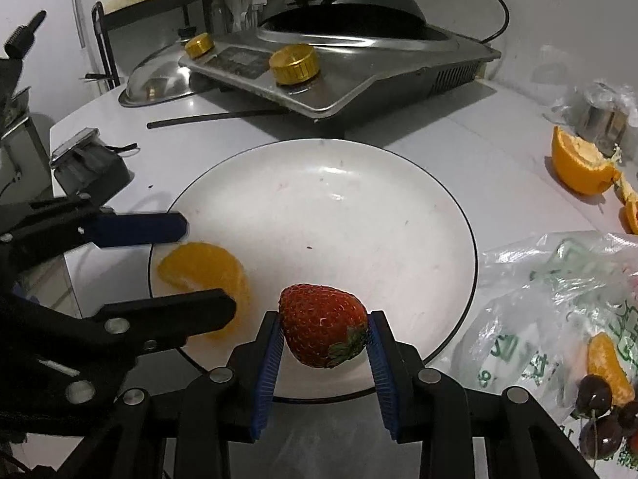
true width of the red strawberry at column 323, row 320 (centimeters) ... 3.3
more remote of the plate at column 351, row 217 and the orange segment at column 194, row 265 ... plate
depth of the plastic bag at column 556, row 290 (centimeters) ... 14.8
the red strawberry at column 323, row 320 depth from viewpoint (centimeters) ... 10.5
